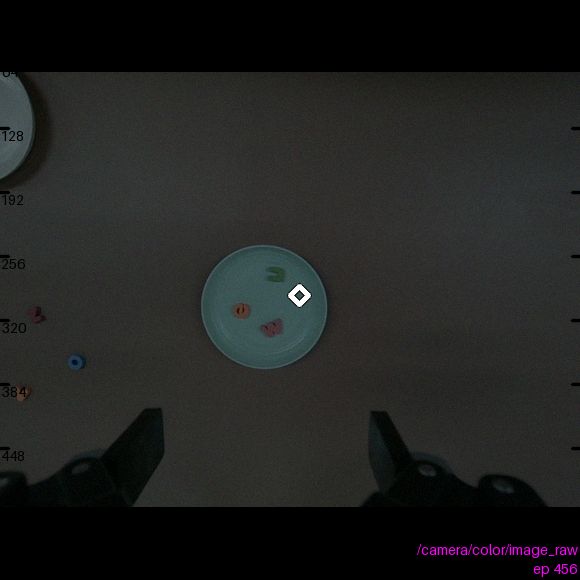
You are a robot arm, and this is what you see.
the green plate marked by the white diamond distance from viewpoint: 569 mm
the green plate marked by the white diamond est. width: 201 mm
